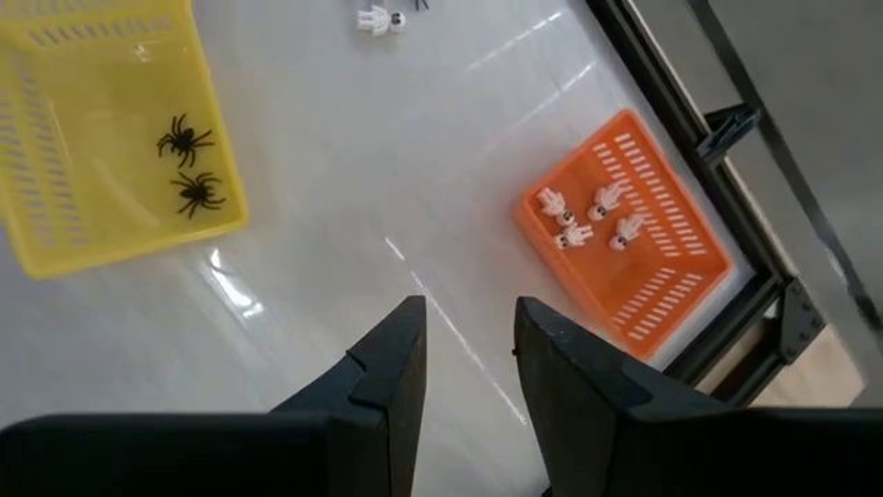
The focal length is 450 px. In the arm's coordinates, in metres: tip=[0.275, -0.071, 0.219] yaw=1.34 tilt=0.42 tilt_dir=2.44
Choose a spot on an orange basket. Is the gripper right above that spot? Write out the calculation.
Orange basket: pixel (628, 228)
Where the gripper would land: (392, 276)
Offset right in the image ≈ 0.194 m
Offset up in the image ≈ 0.039 m
Image right, in the arm's axes = (cos(yaw), sin(yaw)) = (cos(1.34), sin(1.34)) = (0.229, 0.973)
Image up, in the arm's axes = (-sin(yaw), cos(yaw)) = (-0.973, 0.229)
Move = offset right * image right + offset up * image up = 0.194 * (0.229, 0.973) + 0.039 * (-0.973, 0.229) = (0.006, 0.198) m
Target = tip + move = (0.275, -0.071) + (0.006, 0.198) = (0.281, 0.127) m
Length of the move = sqrt(0.006^2 + 0.198^2) = 0.198 m
Lined up (within 0.02 m)? 0.198 >= 0.02, so no
